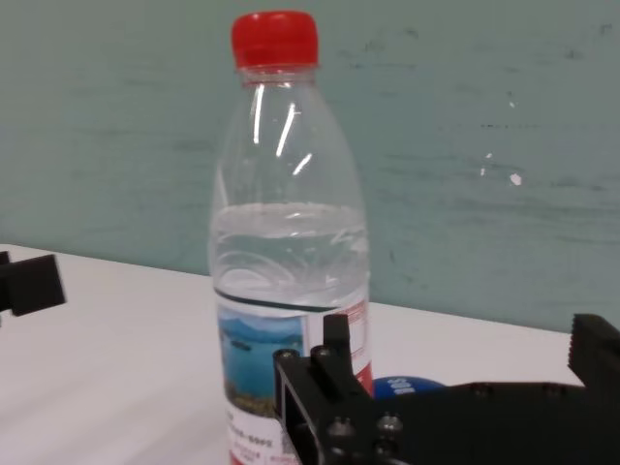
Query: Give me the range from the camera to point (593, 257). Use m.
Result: 0.455 m
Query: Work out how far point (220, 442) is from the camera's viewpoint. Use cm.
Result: 34.7 cm
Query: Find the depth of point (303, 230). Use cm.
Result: 20.8 cm
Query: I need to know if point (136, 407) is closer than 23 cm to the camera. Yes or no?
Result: no
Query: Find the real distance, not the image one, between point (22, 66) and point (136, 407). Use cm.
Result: 52.1 cm
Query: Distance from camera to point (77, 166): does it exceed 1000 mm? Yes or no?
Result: no
